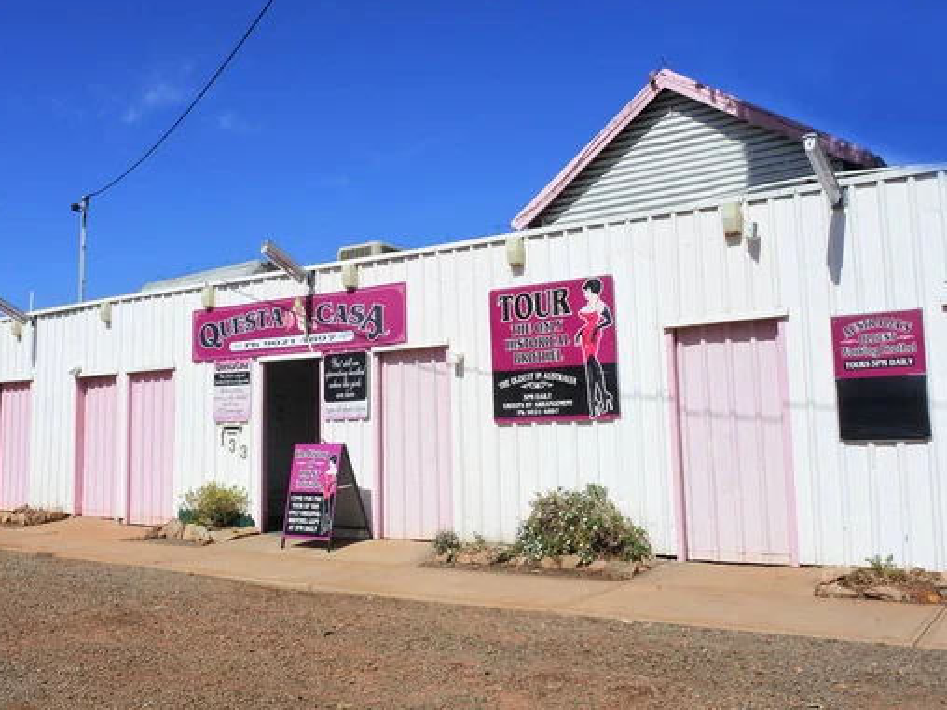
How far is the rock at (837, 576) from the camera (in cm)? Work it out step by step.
Edges: (818, 578), (851, 571)
Actual size: about 30.2 cm
Apparent size = sqrt((851 - 818)^2 + (578 - 571)^2) = 34 px
Focal length: about 950 px
Depth = focal length * actual size / apparent size = 950 * 30.2 / 34 = 843.8 cm
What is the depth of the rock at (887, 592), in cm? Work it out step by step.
Edges: (862, 590), (906, 594)
Actual size: about 36.8 cm
Apparent size = sqrt((906 - 862)^2 + (594 - 590)^2) = 44 px
Depth = focal length * actual size / apparent size = 950 * 36.8 / 44 = 794.5 cm
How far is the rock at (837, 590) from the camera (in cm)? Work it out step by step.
Edges: (815, 593), (858, 593)
Actual size: about 37.1 cm
Apparent size = 858 - 815 = 43 px
Depth = focal length * actual size / apparent size = 950 * 37.1 / 43 = 819.7 cm
